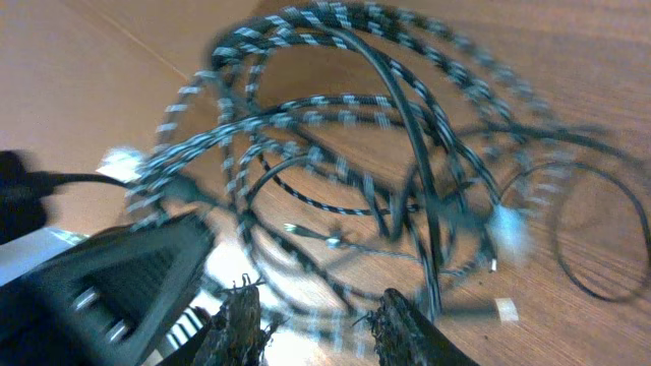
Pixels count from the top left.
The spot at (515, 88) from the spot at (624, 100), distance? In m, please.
0.106m.
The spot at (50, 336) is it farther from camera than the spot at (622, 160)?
No.
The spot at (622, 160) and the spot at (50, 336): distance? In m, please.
0.476m.
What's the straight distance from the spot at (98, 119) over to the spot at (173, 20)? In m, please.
0.248m.
